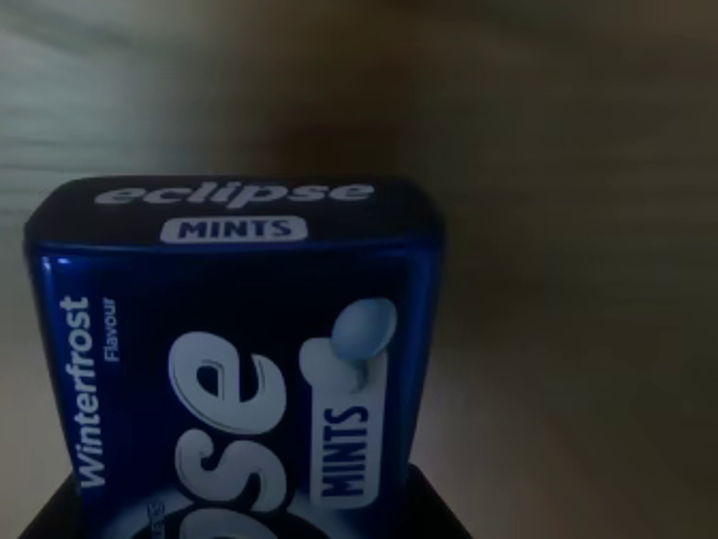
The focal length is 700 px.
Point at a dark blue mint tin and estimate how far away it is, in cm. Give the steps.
Position in the image: (238, 289)
Opposite edges: (58, 405), (417, 405)
Span in pixels = 417 - 58 = 359 px
Physical span ~ 3.4 cm
Depth = focal length * physical span / span in pixels = 700 * 3.4 / 359 = 6.6 cm
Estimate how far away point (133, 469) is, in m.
0.068
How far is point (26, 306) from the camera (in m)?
0.153
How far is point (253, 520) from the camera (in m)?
0.070
